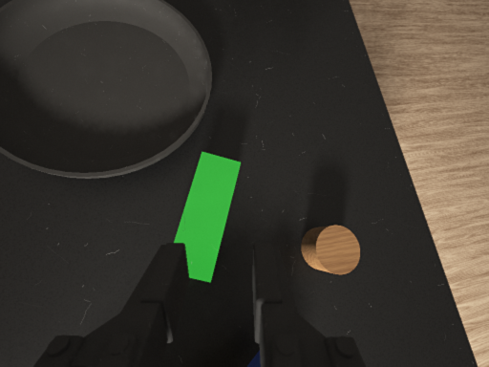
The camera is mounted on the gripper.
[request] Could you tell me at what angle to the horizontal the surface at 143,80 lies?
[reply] About 0 degrees
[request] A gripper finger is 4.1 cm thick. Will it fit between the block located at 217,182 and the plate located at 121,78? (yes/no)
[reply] No
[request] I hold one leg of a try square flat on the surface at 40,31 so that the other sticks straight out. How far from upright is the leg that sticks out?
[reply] About 28 degrees
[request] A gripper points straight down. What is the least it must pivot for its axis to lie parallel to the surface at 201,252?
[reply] About 90 degrees
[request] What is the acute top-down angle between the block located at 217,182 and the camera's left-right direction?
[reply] About 77 degrees
